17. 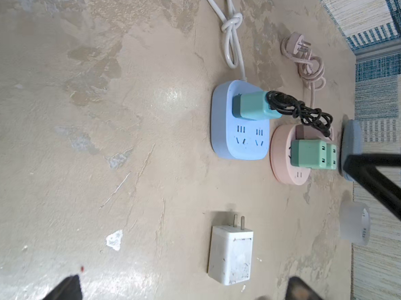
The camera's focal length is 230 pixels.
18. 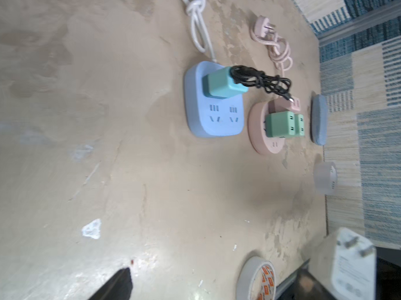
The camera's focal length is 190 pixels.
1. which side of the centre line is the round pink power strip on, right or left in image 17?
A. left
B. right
B.
